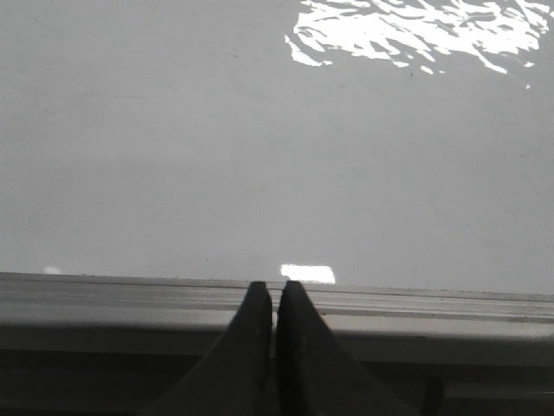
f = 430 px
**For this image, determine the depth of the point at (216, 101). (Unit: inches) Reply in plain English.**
The camera is separated from the point at (216, 101) by 7.5 in.

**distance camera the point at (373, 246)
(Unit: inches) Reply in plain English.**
The distance from the camera to the point at (373, 246) is 7.4 in.

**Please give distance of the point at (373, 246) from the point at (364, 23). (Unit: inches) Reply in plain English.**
The real-world distance between the point at (373, 246) and the point at (364, 23) is approximately 4.0 in.

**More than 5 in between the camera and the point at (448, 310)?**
Yes

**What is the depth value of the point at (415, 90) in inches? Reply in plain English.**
The picture puts the point at (415, 90) at a depth of 7.7 in.

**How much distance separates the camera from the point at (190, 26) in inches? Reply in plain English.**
The distance from the camera to the point at (190, 26) is 7.6 in.

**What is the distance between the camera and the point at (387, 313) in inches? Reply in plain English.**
The estimated depth of the point at (387, 313) from the camera is 6.9 in.

